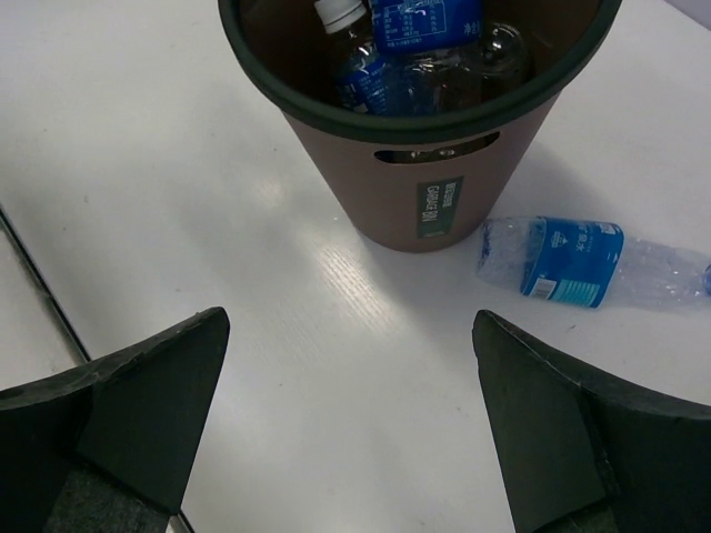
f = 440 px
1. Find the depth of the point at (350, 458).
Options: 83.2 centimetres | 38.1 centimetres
38.1 centimetres
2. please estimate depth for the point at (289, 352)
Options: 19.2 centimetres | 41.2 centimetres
41.2 centimetres
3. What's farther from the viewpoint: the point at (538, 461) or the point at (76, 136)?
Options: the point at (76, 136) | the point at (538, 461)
the point at (76, 136)
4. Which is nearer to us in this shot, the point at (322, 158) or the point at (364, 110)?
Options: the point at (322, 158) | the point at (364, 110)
the point at (322, 158)
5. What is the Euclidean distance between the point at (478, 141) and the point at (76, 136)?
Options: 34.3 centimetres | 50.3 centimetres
50.3 centimetres
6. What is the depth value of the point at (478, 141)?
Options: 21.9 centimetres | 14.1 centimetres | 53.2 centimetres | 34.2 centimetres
21.9 centimetres
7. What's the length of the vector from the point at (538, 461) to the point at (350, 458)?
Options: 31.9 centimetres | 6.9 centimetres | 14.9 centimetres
31.9 centimetres
